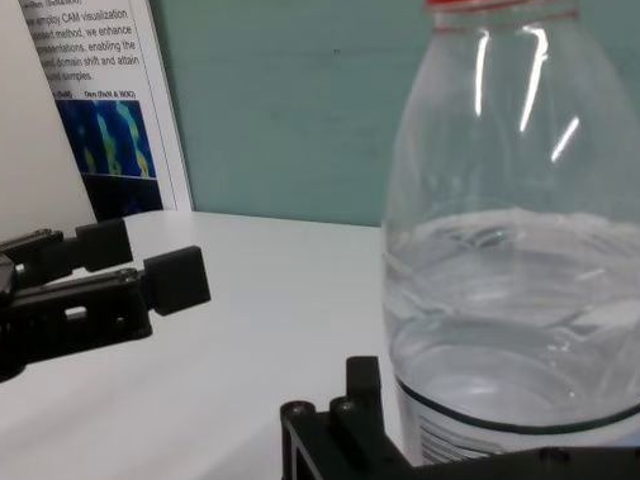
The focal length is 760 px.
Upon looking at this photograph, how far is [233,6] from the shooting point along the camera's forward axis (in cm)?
72.2

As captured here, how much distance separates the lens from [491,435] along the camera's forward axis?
15.3 cm

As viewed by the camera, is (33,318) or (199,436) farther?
(199,436)

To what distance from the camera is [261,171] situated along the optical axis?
2.540 ft

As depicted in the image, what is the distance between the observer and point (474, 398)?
0.16 m

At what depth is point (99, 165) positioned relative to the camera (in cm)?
89.6

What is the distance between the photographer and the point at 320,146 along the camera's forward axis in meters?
0.72

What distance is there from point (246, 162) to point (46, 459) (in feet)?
1.39

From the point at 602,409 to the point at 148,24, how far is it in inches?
27.74

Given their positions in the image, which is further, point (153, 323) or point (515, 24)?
point (153, 323)

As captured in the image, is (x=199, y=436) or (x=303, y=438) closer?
(x=303, y=438)

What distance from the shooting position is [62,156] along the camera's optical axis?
86.5cm

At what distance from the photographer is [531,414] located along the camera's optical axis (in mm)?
151

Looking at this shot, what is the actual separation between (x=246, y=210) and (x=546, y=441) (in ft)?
2.20

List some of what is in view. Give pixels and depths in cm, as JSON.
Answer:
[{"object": "poster", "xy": [96, 89], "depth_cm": 85.0}]

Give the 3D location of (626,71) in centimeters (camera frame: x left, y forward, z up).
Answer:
(-21.8, 54.7, 12.0)

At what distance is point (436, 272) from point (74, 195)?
778 millimetres

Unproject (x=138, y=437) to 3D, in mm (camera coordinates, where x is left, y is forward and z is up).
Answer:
(98, 419, -108)
